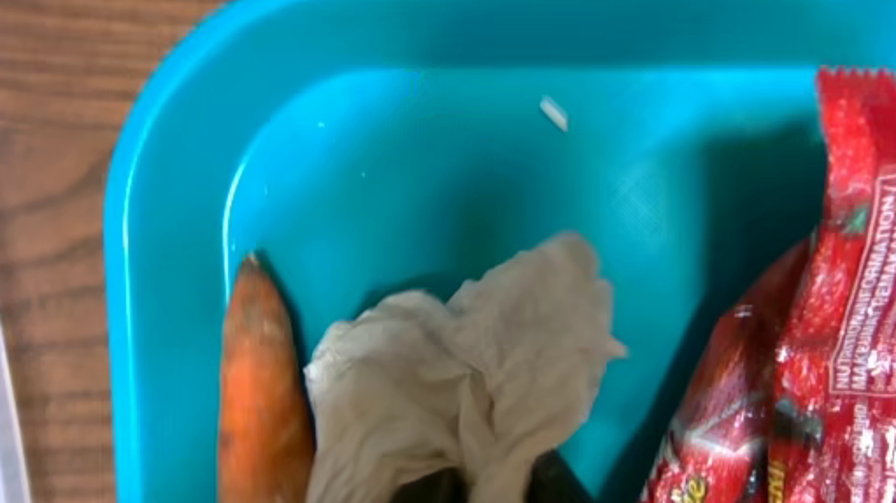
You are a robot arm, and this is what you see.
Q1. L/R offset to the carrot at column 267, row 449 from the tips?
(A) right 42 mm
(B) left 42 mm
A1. B

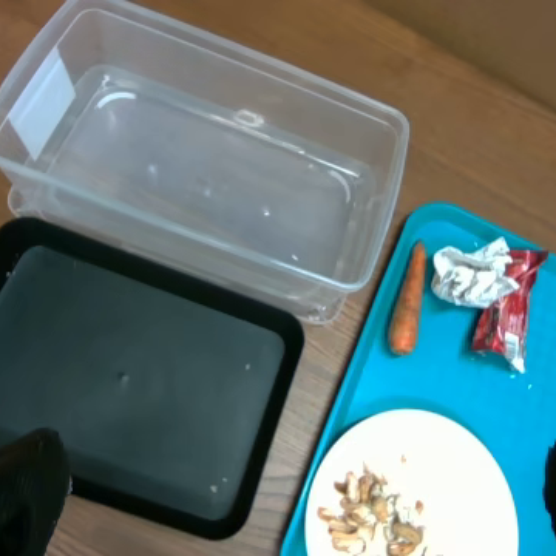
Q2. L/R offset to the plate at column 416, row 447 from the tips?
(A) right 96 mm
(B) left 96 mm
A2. A

